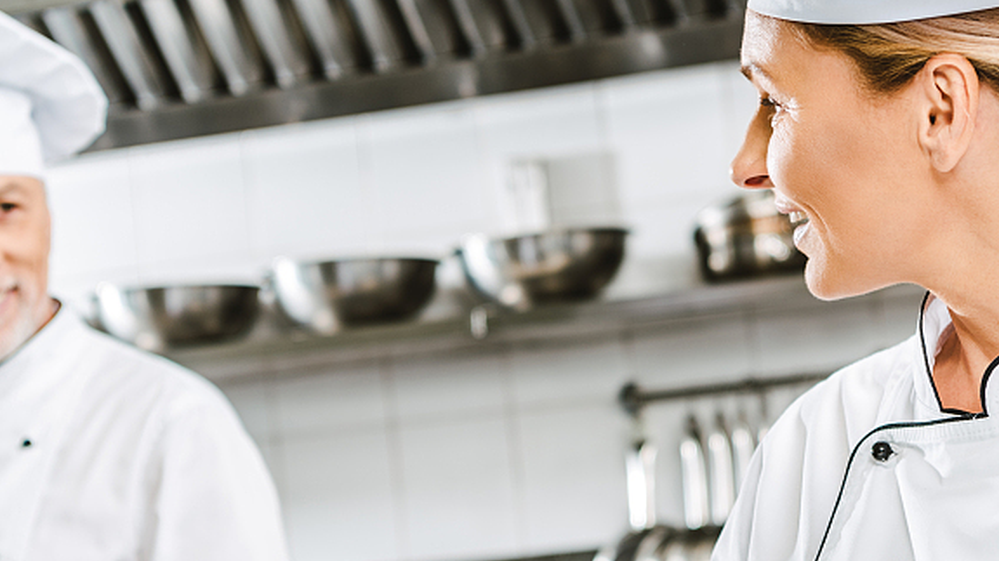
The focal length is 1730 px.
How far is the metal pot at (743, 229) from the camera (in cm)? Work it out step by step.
Edges: (698, 257), (806, 257)
Actual size: about 18.4 cm
Apparent size = 806 - 698 = 108 px
Distance from the camera = focal length * actual size / apparent size = 1730 * 18.4 / 108 = 294.7 cm
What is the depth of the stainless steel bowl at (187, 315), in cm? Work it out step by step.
Edges: (99, 318), (258, 317)
Actual size: about 28.9 cm
Apparent size = sqrt((258 - 99)^2 + (318 - 317)^2) = 159 px
Distance from the camera = focal length * actual size / apparent size = 1730 * 28.9 / 159 = 314.4 cm
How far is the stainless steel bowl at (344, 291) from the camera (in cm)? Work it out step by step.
Edges: (276, 296), (435, 290)
Actual size: about 28.5 cm
Apparent size = sqrt((435 - 276)^2 + (296 - 290)^2) = 159 px
Distance from the camera = focal length * actual size / apparent size = 1730 * 28.5 / 159 = 310.1 cm
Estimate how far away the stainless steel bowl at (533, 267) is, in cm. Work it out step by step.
Edges: (464, 271), (623, 257)
Actual size: about 27.9 cm
Apparent size = sqrt((623 - 464)^2 + (271 - 257)^2) = 160 px
Distance from the camera = focal length * actual size / apparent size = 1730 * 27.9 / 160 = 301.7 cm
